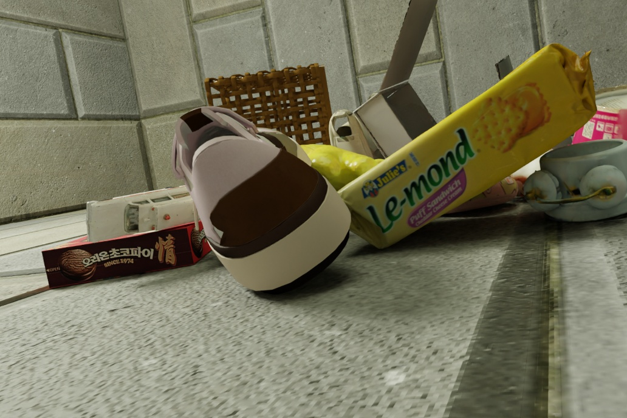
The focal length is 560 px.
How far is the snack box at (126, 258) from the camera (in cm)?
59.8
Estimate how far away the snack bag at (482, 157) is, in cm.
48.8
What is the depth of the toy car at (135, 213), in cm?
52.8
